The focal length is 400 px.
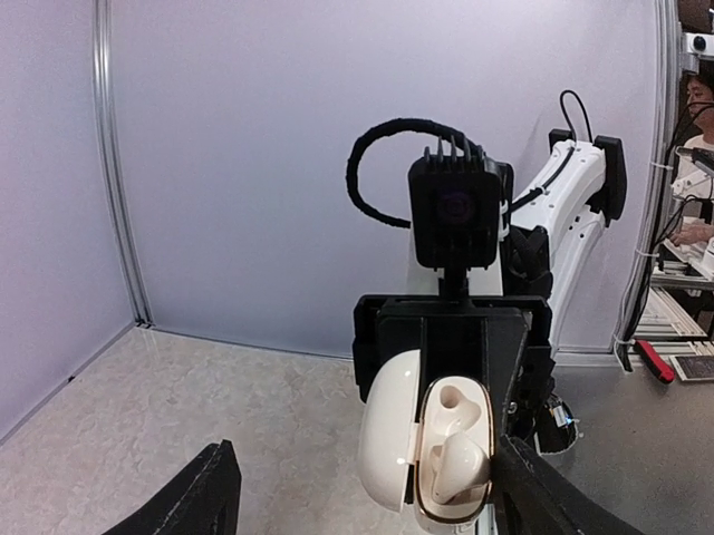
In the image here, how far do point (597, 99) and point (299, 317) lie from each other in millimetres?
649

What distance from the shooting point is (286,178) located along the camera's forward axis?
25.52 inches

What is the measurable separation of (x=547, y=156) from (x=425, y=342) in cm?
50.6

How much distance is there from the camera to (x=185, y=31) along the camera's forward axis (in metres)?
0.574

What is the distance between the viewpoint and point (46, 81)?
19.52 inches

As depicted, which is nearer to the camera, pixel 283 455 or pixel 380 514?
pixel 380 514

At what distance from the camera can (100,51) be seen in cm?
59.4

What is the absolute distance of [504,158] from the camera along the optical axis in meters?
0.562

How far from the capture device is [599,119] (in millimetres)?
502

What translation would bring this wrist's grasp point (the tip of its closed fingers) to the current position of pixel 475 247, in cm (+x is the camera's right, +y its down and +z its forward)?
(4.7, -5.9, 6.4)

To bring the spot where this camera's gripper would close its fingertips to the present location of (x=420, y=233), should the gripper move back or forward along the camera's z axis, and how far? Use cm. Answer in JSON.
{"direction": "forward", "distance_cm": 6.5}

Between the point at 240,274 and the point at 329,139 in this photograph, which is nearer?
the point at 329,139

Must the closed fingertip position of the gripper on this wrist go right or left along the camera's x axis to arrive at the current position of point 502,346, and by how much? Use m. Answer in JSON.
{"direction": "right", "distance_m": 0.058}

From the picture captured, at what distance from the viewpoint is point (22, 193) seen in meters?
0.495

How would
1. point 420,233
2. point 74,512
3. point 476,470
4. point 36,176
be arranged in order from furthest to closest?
point 36,176 → point 74,512 → point 420,233 → point 476,470

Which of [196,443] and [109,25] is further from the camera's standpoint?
[109,25]

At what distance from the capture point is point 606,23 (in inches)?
17.27

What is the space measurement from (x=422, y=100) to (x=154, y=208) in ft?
1.826

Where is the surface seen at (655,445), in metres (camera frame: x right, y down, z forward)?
(0.431, 0.257, 0.417)

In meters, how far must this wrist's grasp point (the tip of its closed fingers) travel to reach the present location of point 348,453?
0.433

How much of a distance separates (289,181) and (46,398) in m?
0.607

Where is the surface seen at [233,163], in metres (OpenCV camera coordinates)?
(-0.219, -0.184, 0.655)

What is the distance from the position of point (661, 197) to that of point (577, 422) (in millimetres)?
381

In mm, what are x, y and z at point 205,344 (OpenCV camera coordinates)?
(-295, 149, 717)

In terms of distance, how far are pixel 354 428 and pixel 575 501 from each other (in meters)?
0.498

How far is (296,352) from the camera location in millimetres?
710

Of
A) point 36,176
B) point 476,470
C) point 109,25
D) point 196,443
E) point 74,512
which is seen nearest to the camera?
point 476,470
